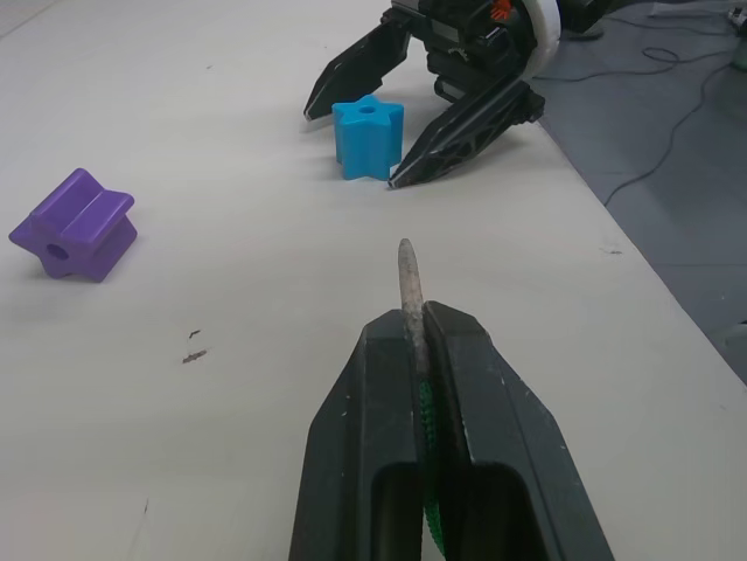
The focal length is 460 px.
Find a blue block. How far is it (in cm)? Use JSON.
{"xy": [367, 123], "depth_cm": 20.3}
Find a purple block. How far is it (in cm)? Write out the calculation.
Location: (78, 230)
Opposite edges: (45, 269), (114, 192)
Span in the image = √((114 − 45)² + (269 − 192)²) = 103 px
True span ≈ 3.8 cm
Distance = focal length × true span / span in the image = 460 × 3.8 / 103 = 17.0 cm
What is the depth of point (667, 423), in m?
0.125
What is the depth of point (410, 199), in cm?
20.5
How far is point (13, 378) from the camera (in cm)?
14.2
